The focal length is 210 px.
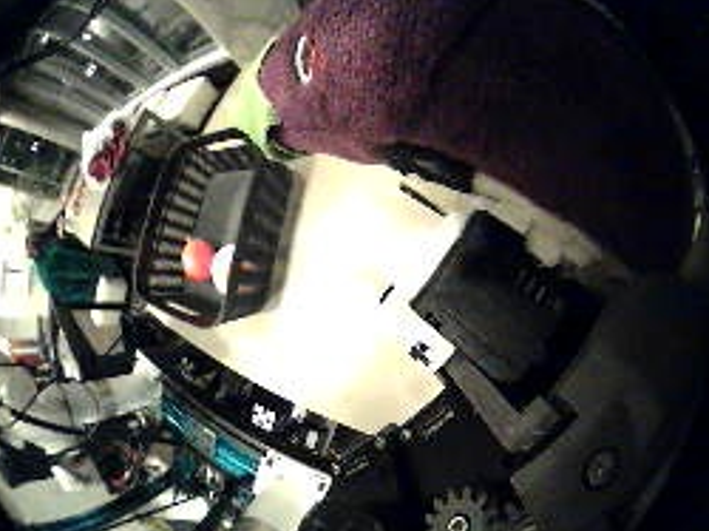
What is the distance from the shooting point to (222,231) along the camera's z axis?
0.44 metres

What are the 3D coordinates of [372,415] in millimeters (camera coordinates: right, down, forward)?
(41, 274, 339)

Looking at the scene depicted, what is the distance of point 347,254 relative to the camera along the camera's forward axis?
1.293 ft

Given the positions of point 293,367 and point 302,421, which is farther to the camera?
point 302,421

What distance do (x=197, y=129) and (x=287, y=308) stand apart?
2035 millimetres

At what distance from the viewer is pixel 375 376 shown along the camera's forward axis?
0.35 metres

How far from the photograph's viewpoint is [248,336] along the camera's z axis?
1.311 ft

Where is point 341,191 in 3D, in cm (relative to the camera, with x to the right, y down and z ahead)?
(-2.3, -14.7, 41.4)

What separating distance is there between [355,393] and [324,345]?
0.11 metres

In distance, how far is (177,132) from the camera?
1053 millimetres

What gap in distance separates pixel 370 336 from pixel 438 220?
0.793 ft

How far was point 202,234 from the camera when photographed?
17.91 inches

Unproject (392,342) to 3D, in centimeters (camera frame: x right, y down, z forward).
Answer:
(6.9, 13.2, 35.8)

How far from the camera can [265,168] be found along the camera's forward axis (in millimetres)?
319

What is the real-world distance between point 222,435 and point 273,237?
0.44 m

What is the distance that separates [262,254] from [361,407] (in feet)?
1.10

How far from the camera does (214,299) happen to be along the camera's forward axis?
0.42 m

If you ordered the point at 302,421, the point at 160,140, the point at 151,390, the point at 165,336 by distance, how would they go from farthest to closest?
the point at 160,140 > the point at 165,336 > the point at 302,421 > the point at 151,390

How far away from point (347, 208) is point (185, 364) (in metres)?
0.55

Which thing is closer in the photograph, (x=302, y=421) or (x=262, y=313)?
(x=262, y=313)

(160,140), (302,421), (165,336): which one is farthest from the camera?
(160,140)

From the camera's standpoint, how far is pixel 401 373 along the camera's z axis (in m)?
0.35
